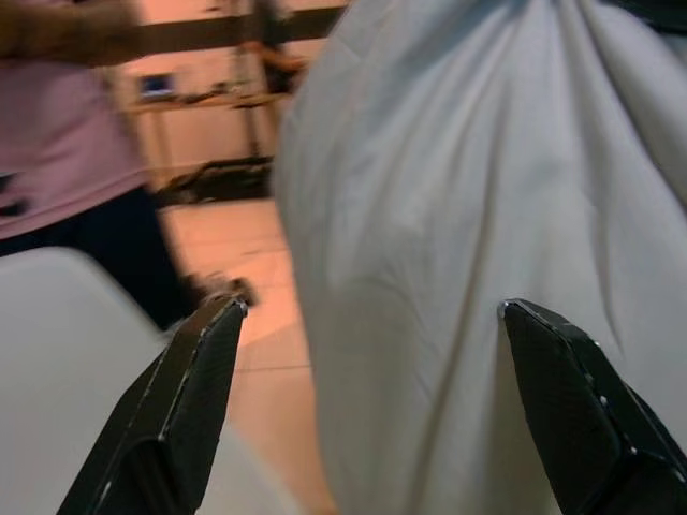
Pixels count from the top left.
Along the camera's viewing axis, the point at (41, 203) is 588mm out.
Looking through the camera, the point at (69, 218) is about 607mm away.
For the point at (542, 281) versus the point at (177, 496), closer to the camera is the point at (177, 496).
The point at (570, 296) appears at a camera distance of 114mm.
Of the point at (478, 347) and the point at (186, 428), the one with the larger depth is the point at (478, 347).
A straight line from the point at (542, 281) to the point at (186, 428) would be 94mm long.
